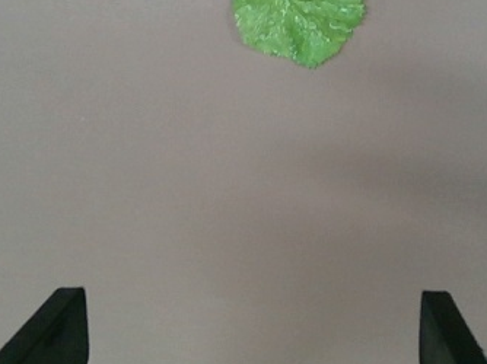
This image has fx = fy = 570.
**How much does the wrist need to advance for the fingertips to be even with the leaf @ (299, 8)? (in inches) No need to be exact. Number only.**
16

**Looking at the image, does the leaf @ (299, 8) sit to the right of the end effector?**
yes

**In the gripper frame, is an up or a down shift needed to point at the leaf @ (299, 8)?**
up

